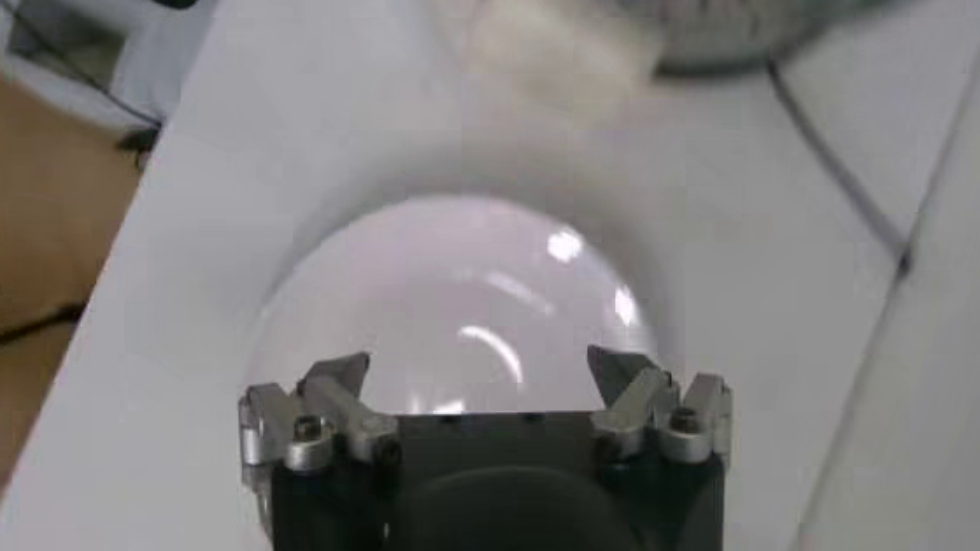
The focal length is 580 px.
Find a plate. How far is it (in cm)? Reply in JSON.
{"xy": [428, 300], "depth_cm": 44.2}
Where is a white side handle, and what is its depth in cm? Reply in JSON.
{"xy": [565, 35], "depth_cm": 25.4}
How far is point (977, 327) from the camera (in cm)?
48.9
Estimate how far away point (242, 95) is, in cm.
43.5
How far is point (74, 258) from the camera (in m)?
1.13
